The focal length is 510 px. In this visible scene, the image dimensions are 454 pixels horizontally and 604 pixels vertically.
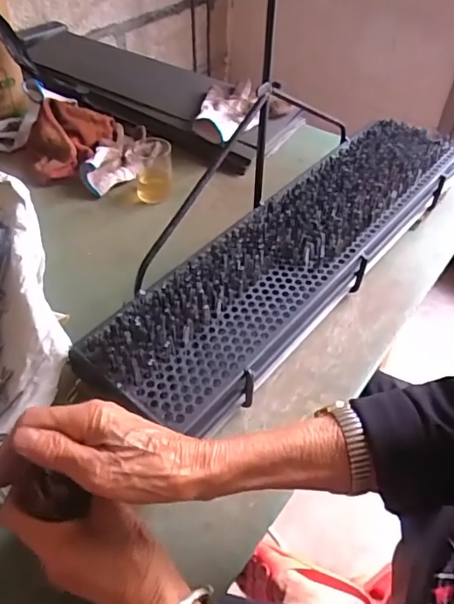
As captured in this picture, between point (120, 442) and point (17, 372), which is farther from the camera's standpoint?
point (17, 372)

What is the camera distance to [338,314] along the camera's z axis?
601mm

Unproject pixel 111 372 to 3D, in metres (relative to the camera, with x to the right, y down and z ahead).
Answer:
(-0.105, 0.063, 0.464)

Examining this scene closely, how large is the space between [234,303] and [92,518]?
0.775ft

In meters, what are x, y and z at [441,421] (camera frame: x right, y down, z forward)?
(0.147, 0.081, 0.369)

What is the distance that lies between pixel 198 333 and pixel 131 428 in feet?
0.54

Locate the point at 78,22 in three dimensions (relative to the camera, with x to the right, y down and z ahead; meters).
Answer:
(-0.400, -0.754, 1.276)

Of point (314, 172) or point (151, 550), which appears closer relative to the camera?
point (151, 550)

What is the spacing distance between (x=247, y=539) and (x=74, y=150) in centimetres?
60.4

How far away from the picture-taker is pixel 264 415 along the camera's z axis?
0.51 m

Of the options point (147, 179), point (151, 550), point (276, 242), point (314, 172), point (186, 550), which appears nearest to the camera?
point (151, 550)

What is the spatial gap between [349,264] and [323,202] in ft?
0.29

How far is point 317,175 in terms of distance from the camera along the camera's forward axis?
65.0 cm

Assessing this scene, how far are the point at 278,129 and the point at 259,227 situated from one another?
348mm

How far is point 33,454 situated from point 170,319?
18.6 centimetres

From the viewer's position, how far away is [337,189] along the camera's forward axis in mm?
629

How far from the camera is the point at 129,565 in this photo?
1.202 ft

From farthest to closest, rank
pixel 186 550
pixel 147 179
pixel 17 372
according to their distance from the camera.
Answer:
pixel 147 179 → pixel 17 372 → pixel 186 550

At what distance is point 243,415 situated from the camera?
51.0 centimetres

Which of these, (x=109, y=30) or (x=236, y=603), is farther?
(x=109, y=30)

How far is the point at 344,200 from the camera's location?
0.62 meters

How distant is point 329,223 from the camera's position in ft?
1.93

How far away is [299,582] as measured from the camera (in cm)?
79.3
